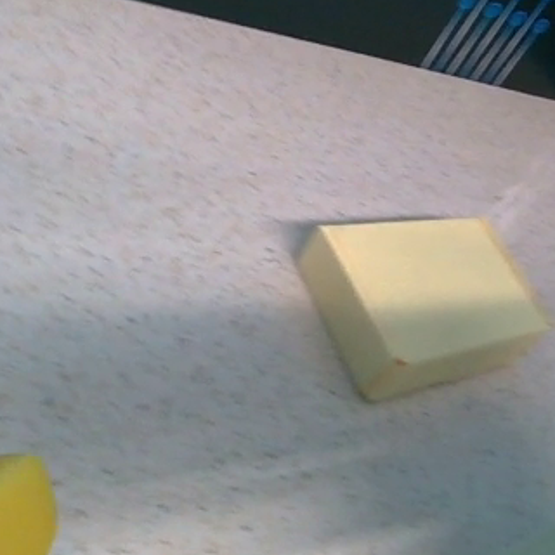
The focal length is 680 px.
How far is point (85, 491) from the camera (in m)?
0.30
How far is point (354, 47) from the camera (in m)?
0.67
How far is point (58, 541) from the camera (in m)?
0.28
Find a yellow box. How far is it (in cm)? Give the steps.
Position in the image: (427, 304)
Edges: (389, 222), (463, 377)
Size in the image = sqrt((463 - 389)^2 + (377 - 222)^2) = 172 px
Physical size ≈ 11.3 cm
Depth = focal length * physical size / size in the image = 680 * 11.3 / 172 = 44.7 cm
